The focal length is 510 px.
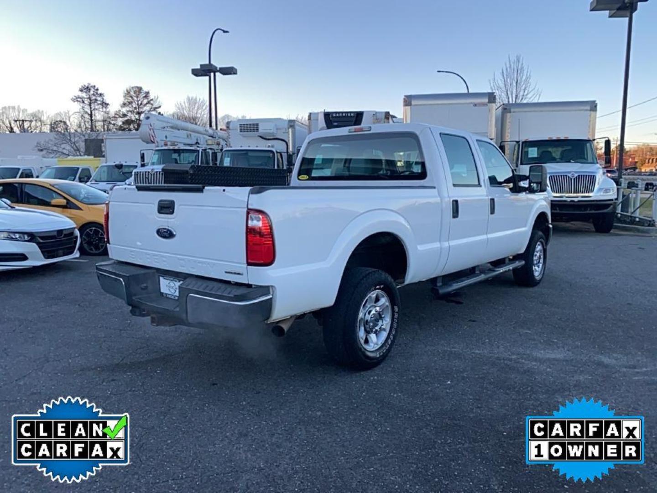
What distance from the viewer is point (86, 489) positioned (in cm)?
272

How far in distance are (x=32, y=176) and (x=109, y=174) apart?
8559 mm

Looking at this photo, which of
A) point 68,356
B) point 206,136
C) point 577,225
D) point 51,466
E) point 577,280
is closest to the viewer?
point 51,466

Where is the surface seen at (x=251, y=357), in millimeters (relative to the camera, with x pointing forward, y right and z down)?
(4574, -698, 999)

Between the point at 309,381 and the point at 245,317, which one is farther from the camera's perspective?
the point at 309,381

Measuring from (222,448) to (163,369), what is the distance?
141cm

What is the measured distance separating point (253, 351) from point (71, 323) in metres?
2.25

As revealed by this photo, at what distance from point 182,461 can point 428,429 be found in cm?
155

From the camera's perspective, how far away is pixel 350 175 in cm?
546

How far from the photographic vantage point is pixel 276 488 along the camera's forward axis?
2719 millimetres

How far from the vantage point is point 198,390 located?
153 inches

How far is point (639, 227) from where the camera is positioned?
44.9 ft

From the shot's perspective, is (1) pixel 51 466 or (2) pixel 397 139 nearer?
(1) pixel 51 466

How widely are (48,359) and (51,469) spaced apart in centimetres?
184

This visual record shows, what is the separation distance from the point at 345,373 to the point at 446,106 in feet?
36.6

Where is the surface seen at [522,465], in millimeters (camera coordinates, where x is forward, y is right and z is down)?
(2934, 1124, 1266)

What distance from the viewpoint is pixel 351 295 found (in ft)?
13.0

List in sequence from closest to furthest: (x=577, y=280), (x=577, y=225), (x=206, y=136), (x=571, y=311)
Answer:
1. (x=571, y=311)
2. (x=577, y=280)
3. (x=577, y=225)
4. (x=206, y=136)

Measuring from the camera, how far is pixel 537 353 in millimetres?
4684

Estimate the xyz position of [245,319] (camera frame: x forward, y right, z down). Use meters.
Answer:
(3.29, -0.54, 0.47)

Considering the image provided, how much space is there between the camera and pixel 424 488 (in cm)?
272

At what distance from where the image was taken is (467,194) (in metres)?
5.32

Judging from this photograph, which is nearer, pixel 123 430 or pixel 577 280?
pixel 123 430
